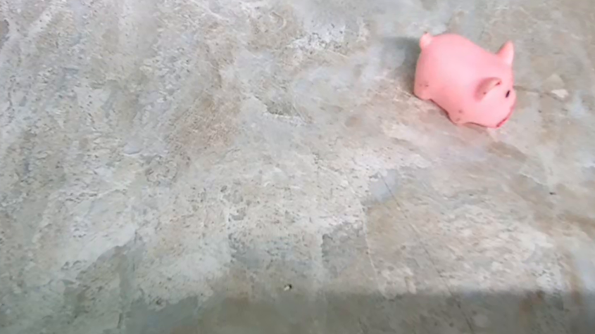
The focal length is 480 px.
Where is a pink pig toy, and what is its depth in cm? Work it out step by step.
Position in the image: (465, 78)
Endpoints: (416, 73), (513, 86)
Span in pixels = sqrt((513 - 416)^2 + (86 - 73)^2) = 98 px
Physical span ≈ 4.0 cm
Depth = focal length * physical span / span in pixels = 480 * 4.0 / 98 = 19.6 cm
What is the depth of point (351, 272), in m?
0.175
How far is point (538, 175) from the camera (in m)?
0.206
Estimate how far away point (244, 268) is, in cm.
17.2
